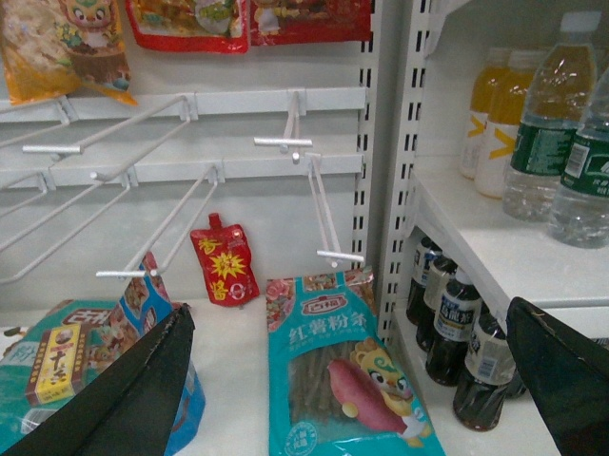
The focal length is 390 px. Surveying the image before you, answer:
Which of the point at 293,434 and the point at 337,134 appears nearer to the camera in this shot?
the point at 293,434

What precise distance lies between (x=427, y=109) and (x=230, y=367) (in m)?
0.493

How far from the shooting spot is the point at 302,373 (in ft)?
1.718

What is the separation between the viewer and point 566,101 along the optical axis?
0.390m

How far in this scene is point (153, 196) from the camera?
61.3 centimetres

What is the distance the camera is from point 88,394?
6.9cm

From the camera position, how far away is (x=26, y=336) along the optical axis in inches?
21.45

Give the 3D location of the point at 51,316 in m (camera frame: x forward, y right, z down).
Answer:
(0.595, -0.405, 0.124)

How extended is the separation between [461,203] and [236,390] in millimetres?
403

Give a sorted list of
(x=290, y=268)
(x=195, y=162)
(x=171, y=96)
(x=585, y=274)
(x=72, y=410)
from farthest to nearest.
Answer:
(x=290, y=268) → (x=195, y=162) → (x=171, y=96) → (x=585, y=274) → (x=72, y=410)

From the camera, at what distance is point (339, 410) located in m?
0.461

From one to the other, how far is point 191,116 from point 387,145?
0.312 m

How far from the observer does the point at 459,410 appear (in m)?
0.545

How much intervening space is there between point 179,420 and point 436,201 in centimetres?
42.1

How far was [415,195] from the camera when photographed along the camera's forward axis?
0.609 metres

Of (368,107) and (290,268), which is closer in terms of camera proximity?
(368,107)

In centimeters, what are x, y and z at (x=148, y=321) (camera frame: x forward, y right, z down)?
(42.4, -18.1, 9.4)

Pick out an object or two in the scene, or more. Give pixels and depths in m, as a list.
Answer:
- red pouch [224,271]: 0.673 m
- teal snack bag [343,370]: 0.505 m
